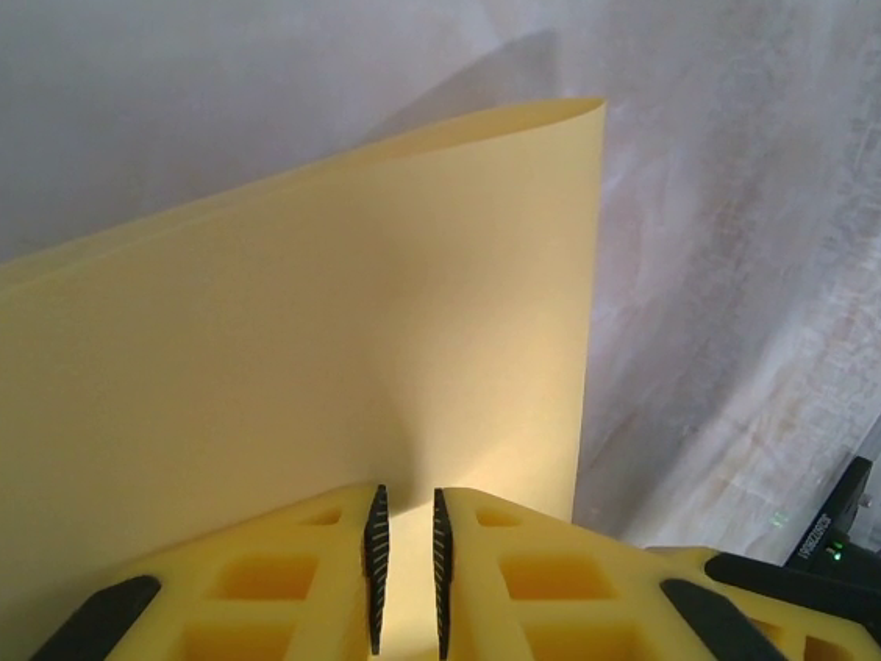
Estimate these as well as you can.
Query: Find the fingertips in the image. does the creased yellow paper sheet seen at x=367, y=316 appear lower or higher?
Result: higher
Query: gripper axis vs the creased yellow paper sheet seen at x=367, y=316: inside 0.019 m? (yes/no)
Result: no
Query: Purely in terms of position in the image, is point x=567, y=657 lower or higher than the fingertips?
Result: lower
